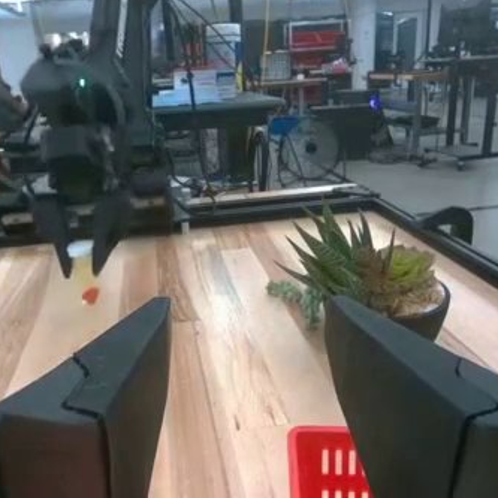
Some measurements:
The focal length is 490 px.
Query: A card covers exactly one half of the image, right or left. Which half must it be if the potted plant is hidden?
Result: Right.
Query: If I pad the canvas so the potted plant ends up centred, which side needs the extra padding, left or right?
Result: Right.
